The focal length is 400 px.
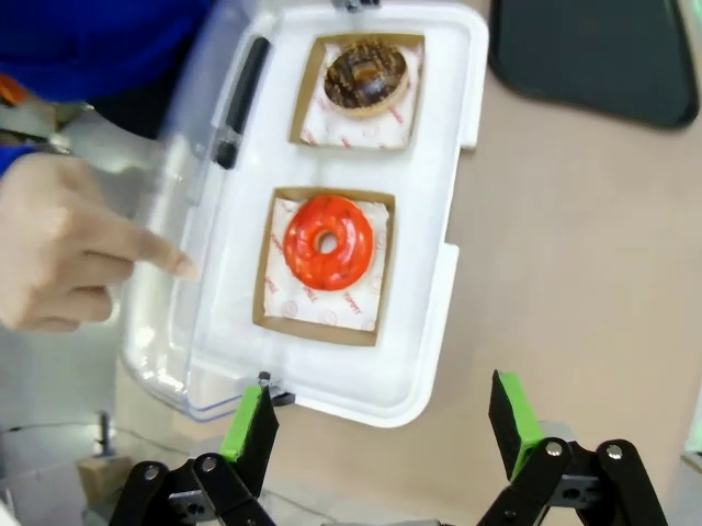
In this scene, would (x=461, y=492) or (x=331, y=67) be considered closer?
(x=461, y=492)

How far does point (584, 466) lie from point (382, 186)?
1.124ft

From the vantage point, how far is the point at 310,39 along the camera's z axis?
0.436m

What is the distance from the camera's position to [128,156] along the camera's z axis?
173.6 cm

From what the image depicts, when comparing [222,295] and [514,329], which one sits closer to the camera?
[514,329]

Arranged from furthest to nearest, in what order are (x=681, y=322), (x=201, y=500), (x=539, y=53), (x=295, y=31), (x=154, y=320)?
(x=295, y=31)
(x=539, y=53)
(x=681, y=322)
(x=154, y=320)
(x=201, y=500)

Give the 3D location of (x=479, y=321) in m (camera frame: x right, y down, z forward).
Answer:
(0.122, 0.050, 0.362)

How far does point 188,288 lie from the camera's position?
0.780 ft

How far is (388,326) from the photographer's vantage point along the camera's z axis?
15.04 inches

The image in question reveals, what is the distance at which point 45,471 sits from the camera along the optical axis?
141.8cm

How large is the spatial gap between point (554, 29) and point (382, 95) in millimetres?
231

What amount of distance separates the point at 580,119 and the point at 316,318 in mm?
349

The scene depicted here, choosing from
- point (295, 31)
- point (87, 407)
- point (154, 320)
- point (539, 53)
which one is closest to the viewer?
point (154, 320)

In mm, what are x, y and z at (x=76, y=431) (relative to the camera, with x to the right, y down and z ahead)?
(-1488, 879, 1660)

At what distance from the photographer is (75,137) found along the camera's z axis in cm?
192.2

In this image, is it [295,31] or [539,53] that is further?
[295,31]

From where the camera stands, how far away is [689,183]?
306 mm

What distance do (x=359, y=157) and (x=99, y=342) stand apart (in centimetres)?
197.4

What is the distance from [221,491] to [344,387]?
0.313 metres

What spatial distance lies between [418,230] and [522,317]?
13.1 cm

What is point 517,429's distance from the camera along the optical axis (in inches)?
4.04

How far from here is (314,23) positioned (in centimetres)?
43.1

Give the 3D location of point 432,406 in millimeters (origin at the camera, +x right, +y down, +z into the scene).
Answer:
(80, 134, 368)
